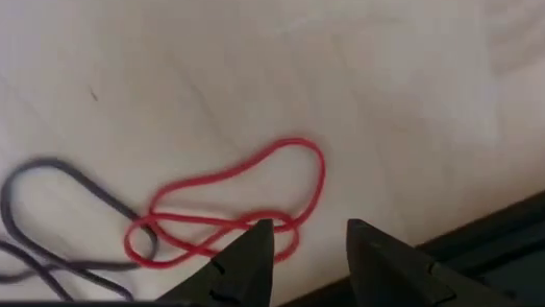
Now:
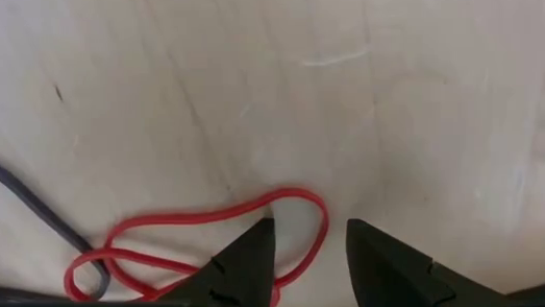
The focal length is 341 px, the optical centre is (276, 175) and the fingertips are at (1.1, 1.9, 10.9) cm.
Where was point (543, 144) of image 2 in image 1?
[502, 58]
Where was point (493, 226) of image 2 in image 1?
[477, 141]
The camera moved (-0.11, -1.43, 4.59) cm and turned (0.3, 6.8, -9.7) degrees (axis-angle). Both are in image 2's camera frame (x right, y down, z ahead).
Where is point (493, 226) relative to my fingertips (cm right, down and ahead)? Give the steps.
Match in image 1: (477, 141)
Lens distortion: small
Corrected for the turn = (477, 141) rotated by (-0.3, -6.8, 9.7) degrees = (428, 174)
Shift in x = 428 − 493 = -65 px
Pixels from centre = 428 − 276 = 152 px
Depth = (focal length × move right − pixels from centre × move ahead) / shift = (341 × (-0.11) − 152 × 4.59) / (-65) = (-37.51 − 697.68) / (-65) = -735.19 / (-65) = 11.3 cm
Right of the camera = (x − centre x) × depth / focal length = (493 − 276) × 11.3 / 341 = 7.2 cm
Down from the camera = (y − centre y) × depth / focal length = (226 − 175) × 11.3 / 341 = 1.7 cm
From the fingertips = (right, down, depth) − fingertips = (7.2, 1.7, 11.3) − (1.1, 1.9, 10.9) = (6.1, -0.2, 0.4) cm
Between the fingers? no
